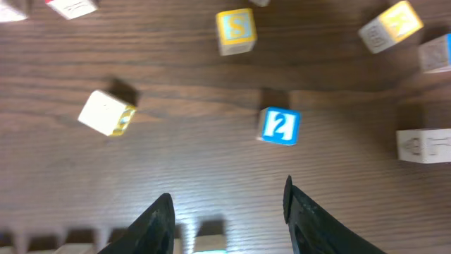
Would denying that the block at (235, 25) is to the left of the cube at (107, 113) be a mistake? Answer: no
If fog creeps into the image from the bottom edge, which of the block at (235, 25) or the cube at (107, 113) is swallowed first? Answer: the cube
